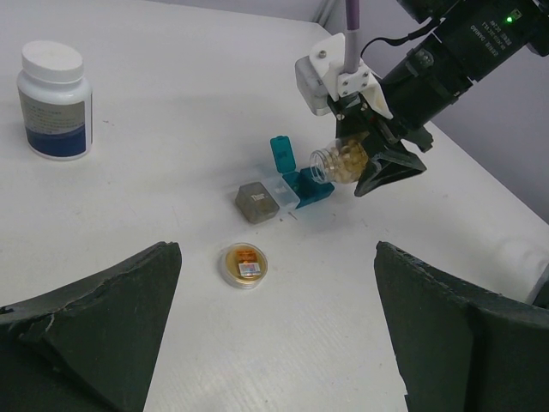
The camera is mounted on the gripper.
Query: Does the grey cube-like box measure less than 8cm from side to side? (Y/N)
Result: Y
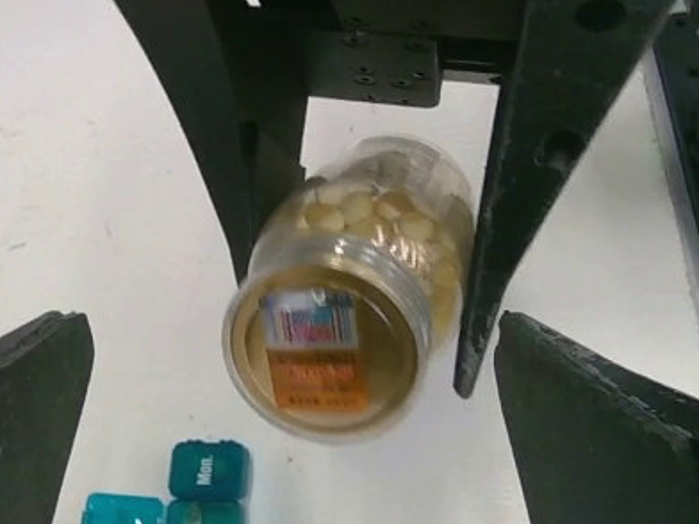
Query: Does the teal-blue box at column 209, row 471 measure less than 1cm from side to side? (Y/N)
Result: N
